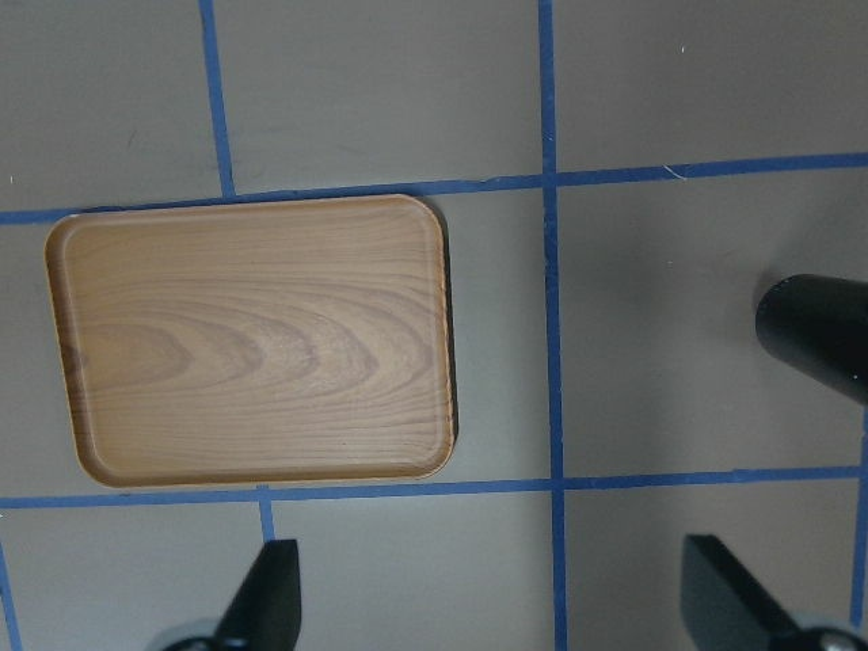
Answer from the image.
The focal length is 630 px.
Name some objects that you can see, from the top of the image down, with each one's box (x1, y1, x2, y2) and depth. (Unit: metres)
brown wooden tray: [46, 195, 454, 487]; 0.497 m
black cylinder: [755, 275, 868, 406]; 0.374 m

